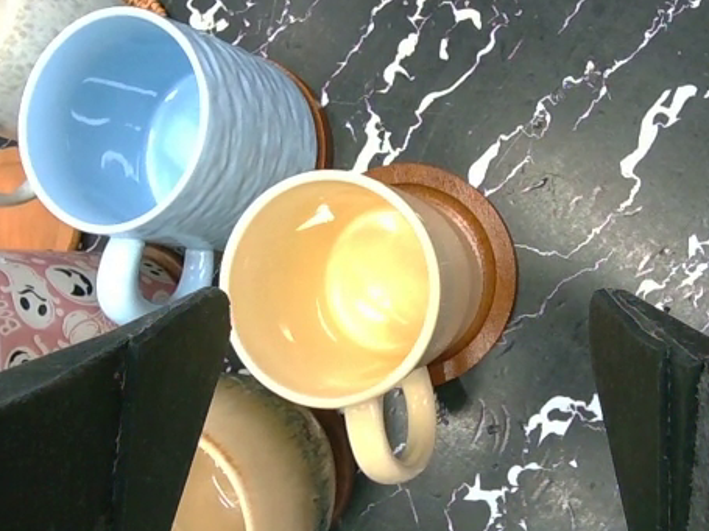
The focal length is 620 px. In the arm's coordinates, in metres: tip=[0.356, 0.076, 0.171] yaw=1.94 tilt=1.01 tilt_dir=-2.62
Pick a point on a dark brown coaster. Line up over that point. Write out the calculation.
Dark brown coaster: at (437, 186)
Going straight down, the gripper lands at: (458, 297)
Offset right in the picture ≈ -0.023 m
Offset up in the picture ≈ 0.053 m
Picture right, in the arm's axes = (cos(yaw), sin(yaw)) = (cos(1.94), sin(1.94)) = (-0.361, 0.933)
Picture up, in the arm's axes = (-sin(yaw), cos(yaw)) = (-0.933, -0.361)
Move = offset right × picture right + offset up × picture up = -0.023 × (-0.361, 0.933) + 0.053 × (-0.933, -0.361) = (-0.041, -0.041) m
Target = tip + move = (0.356, 0.076) + (-0.041, -0.041) = (0.315, 0.035) m
Distance to move = √((-0.041)² + (-0.041)²) = 0.058 m
Lined up before moving (within 0.02 m)? 0.058 ≥ 0.02, so no
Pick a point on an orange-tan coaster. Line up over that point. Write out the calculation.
Orange-tan coaster: at (5, 228)
Going straight down, the gripper lands at: (458, 297)
Offset right in the picture ≈ -0.286 m
Offset up in the picture ≈ 0.041 m
Picture right, in the arm's axes = (cos(yaw), sin(yaw)) = (cos(1.94), sin(1.94)) = (-0.361, 0.933)
Picture up, in the arm's axes = (-sin(yaw), cos(yaw)) = (-0.933, -0.361)
Move = offset right × picture right + offset up × picture up = -0.286 × (-0.361, 0.933) + 0.041 × (-0.933, -0.361) = (0.065, -0.282) m
Target = tip + move = (0.356, 0.076) + (0.065, -0.282) = (0.421, -0.206) m
Distance to move = √(0.065² + (-0.282)²) = 0.289 m
Lined up before moving (within 0.02 m)? 0.289 ≥ 0.02, so no
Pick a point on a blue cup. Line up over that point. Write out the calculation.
Blue cup: at (156, 126)
Going straight down, the gripper lands at: (458, 297)
Offset right in the picture ≈ -0.172 m
Offset up in the picture ≈ 0.089 m
Picture right, in the arm's axes = (cos(yaw), sin(yaw)) = (cos(1.94), sin(1.94)) = (-0.361, 0.933)
Picture up, in the arm's axes = (-sin(yaw), cos(yaw)) = (-0.933, -0.361)
Move = offset right × picture right + offset up × picture up = -0.172 × (-0.361, 0.933) + 0.089 × (-0.933, -0.361) = (-0.021, -0.193) m
Target = tip + move = (0.356, 0.076) + (-0.021, -0.193) = (0.335, -0.117) m
Distance to move = √((-0.021)² + (-0.193)²) = 0.194 m
Lined up before moving (within 0.02 m)? 0.194 ≥ 0.02, so no
